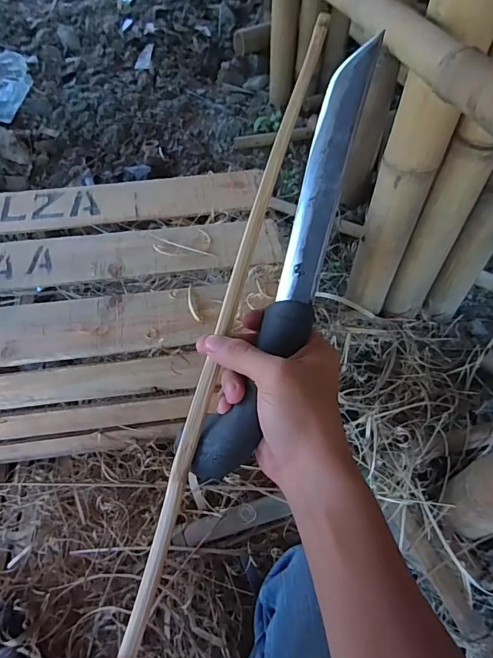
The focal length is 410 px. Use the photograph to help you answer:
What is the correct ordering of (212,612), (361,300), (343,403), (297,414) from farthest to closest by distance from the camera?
1. (361,300)
2. (343,403)
3. (212,612)
4. (297,414)

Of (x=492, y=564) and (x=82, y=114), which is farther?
(x=82, y=114)

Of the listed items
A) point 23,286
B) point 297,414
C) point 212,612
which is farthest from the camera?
point 212,612

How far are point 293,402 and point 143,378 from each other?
35.7cm

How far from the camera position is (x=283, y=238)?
1146 mm

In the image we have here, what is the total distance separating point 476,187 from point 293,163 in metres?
0.709

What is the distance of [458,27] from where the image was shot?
513 mm

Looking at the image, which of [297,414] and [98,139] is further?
[98,139]

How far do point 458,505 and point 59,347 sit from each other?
25.26 inches

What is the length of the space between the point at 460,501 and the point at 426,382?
0.808 ft

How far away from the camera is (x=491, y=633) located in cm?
58.4

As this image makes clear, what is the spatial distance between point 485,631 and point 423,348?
1.675 ft

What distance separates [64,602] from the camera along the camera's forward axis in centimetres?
61.9

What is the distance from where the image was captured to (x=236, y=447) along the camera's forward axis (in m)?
0.274

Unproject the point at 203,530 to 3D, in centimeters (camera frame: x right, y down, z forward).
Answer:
(-7.1, 33.1, 64.1)

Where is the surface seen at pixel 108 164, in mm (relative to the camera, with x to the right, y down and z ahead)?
(-456, -534, 1331)

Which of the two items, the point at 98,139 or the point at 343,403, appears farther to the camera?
the point at 98,139

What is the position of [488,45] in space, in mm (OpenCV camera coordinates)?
(293, -344, 546)

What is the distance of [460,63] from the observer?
421mm

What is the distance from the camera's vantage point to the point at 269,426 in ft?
0.842

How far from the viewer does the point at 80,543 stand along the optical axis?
691 mm

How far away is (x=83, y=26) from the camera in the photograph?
1784mm

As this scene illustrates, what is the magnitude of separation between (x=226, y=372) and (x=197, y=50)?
1697 millimetres
